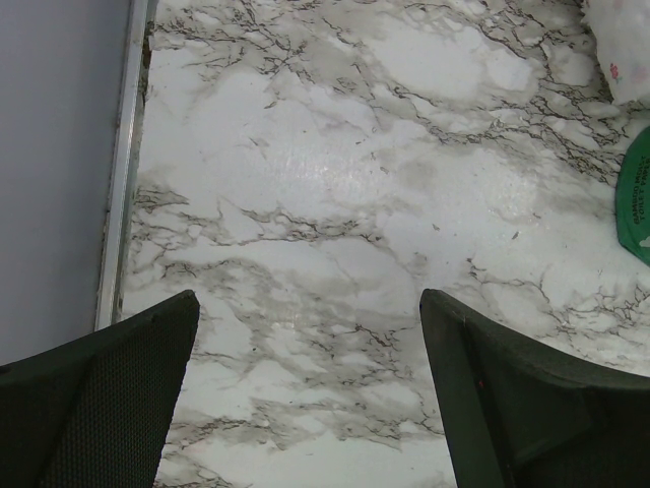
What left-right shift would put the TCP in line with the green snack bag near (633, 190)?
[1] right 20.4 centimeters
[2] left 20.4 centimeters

[1]

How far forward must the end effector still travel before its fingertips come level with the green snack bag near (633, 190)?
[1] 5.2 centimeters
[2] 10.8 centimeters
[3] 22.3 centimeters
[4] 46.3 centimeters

[2]

